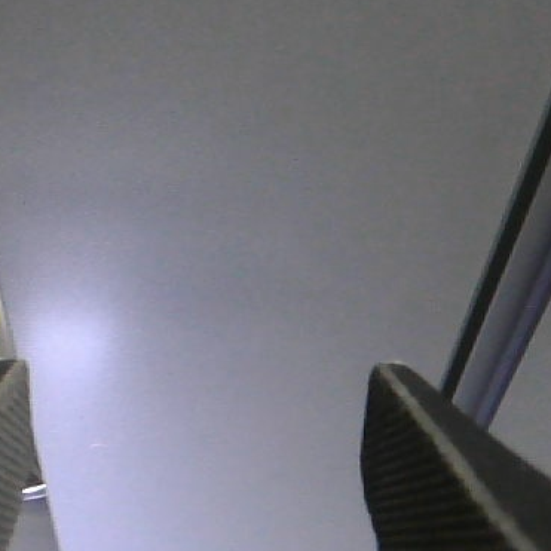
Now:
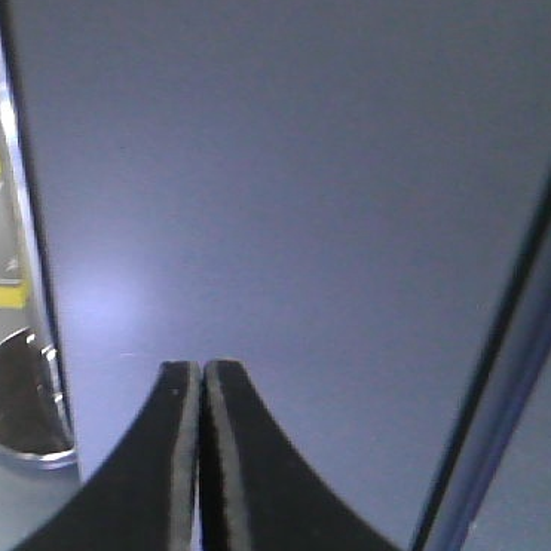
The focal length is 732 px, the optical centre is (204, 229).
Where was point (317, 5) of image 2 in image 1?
[253, 167]
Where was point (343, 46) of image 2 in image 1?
[279, 197]
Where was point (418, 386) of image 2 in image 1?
hidden
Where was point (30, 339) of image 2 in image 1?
hidden
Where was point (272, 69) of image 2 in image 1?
[216, 215]
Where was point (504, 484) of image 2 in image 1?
hidden
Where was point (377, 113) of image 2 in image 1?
[312, 247]
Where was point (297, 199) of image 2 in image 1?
[245, 313]
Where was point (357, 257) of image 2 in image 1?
[301, 356]
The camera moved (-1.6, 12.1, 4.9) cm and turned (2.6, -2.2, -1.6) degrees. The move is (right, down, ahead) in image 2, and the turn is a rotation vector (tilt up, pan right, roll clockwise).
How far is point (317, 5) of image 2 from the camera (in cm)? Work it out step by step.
In image 1: (253, 167)
Lens distortion: small
Without the rotation = (253, 167) rotated by (-2.6, 2.2, 1.6) degrees = (282, 202)
Shift in y = 202 - 5 = 197 px
Pixels from centre = 202 - 229 = -27 px
Depth = (focal length * move down - pixels from centre * move ahead) / shift = (732 * 12.1 - (-27) * 4.9) / 197 = (8857.2 - (-132.3)) / 197 = 8989.5 / 197 = 45.6 cm
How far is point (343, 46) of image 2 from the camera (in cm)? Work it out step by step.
In image 1: (279, 197)
Lens distortion: small
Without the rotation = (279, 197) rotated by (-2.6, 2.2, 1.6) degrees = (308, 233)
Shift in y = 233 - 46 = 187 px
Pixels from centre = 233 - 229 = 4 px
Depth = (focal length * move down - pixels from centre * move ahead) / shift = (732 * 12.1 - 4 * 4.9) / 187 = (8857.2 - 19.6) / 187 = 8837.6 / 187 = 47.3 cm
